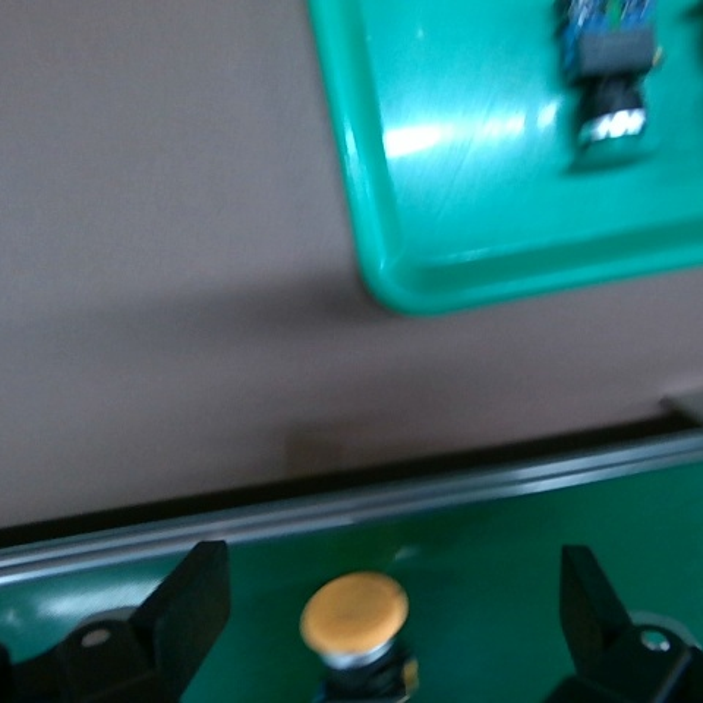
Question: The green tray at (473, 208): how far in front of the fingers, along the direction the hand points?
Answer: 12.4 cm along the approach axis.

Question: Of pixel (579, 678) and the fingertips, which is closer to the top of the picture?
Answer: The fingertips are closer to the top edge than pixel (579, 678).

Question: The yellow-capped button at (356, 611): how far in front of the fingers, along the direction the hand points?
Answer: 6.1 cm along the approach axis.

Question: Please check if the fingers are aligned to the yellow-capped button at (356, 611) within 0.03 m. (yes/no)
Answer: no

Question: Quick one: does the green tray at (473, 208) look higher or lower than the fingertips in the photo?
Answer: The green tray at (473, 208) is higher in the photo.

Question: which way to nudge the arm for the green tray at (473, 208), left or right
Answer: Right for the green tray at (473, 208).

